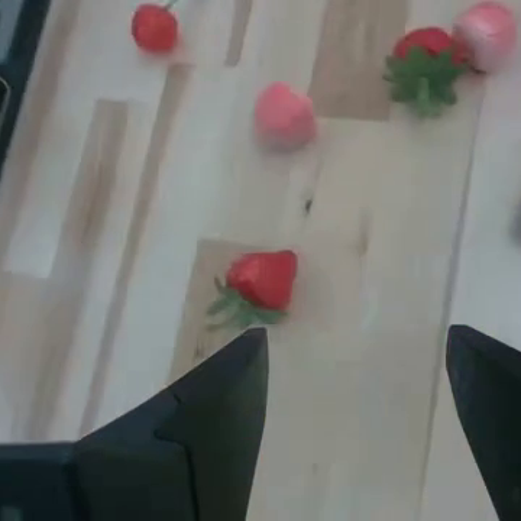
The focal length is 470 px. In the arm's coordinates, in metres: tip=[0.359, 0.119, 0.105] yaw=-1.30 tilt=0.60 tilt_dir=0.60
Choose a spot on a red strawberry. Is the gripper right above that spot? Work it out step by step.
Red strawberry: at (256, 290)
Where the gripper would land: (391, 350)
Error right in the picture ~ -0.058 m
Error up in the picture ~ 0.027 m
Picture right, in the arm's axes = (cos(yaw), sin(yaw)) = (cos(-1.30), sin(-1.30)) = (0.267, -0.964)
Picture up, in the arm's axes = (-sin(yaw), cos(yaw)) = (0.964, 0.267)
Move = error right * picture right + error up * picture up = -0.058 * (0.267, -0.964) + 0.027 * (0.964, 0.267) = (0.011, 0.063) m
New position = tip + move = (0.359, 0.119) + (0.011, 0.063) = (0.370, 0.182) m
Distance to move = sqrt(0.011**2 + 0.063**2) = 0.064 m
Lined up (within 0.02 m)? 0.064 >= 0.02, so no
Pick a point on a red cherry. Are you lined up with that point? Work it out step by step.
Red cherry: at (162, 22)
Where the gripper would land: (391, 350)
Error right in the picture ~ -0.120 m
Error up in the picture ~ 0.182 m
Picture right, in the arm's axes = (cos(yaw), sin(yaw)) = (cos(-1.30), sin(-1.30)) = (0.267, -0.964)
Picture up, in the arm's axes = (-sin(yaw), cos(yaw)) = (0.964, 0.267)
Move = error right * picture right + error up * picture up = -0.120 * (0.267, -0.964) + 0.182 * (0.964, 0.267) = (0.143, 0.164) m
New position = tip + move = (0.359, 0.119) + (0.143, 0.164) = (0.502, 0.283) m
Distance to move = sqrt(0.143**2 + 0.164**2) = 0.218 m
Lined up (within 0.02 m)? 0.218 >= 0.02, so no
